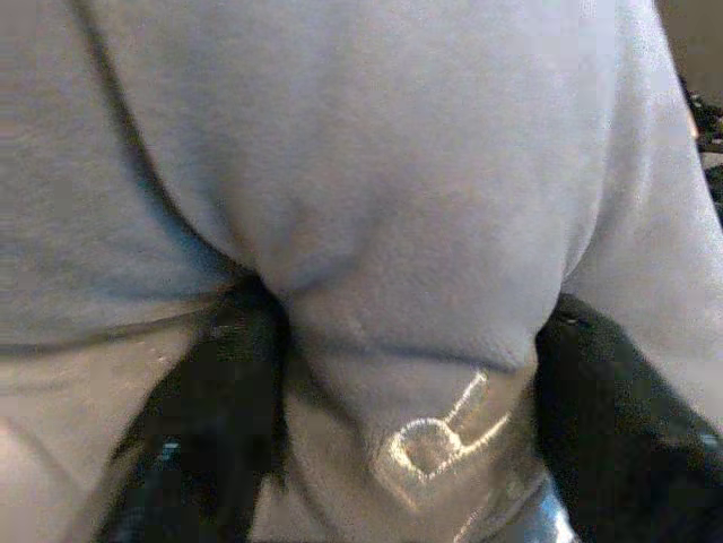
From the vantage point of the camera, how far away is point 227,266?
0.08 m

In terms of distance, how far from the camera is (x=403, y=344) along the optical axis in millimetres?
69

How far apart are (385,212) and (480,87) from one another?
0.068ft

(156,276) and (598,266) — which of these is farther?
(598,266)

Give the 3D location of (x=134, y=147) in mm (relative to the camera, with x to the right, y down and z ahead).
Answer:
(-30, -16, 60)

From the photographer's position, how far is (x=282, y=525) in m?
0.08

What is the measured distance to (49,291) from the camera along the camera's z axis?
70 mm

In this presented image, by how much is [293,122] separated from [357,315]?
0.091ft

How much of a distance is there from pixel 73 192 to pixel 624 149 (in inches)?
3.56

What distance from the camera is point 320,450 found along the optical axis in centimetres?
7.9

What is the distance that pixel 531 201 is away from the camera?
2.64 inches

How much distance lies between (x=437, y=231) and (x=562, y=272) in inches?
1.12

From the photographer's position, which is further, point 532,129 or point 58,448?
point 58,448

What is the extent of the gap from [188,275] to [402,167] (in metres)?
0.04

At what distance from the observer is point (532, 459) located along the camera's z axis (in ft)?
0.28

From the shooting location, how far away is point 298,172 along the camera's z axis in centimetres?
6.1

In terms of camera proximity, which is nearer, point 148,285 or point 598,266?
point 148,285

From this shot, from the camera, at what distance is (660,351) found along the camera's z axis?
0.331 ft

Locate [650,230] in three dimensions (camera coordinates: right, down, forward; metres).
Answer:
(0.058, -0.009, 0.095)

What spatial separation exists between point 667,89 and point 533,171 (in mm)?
45

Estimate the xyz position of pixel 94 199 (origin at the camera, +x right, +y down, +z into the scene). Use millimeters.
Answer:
(-37, -10, 62)
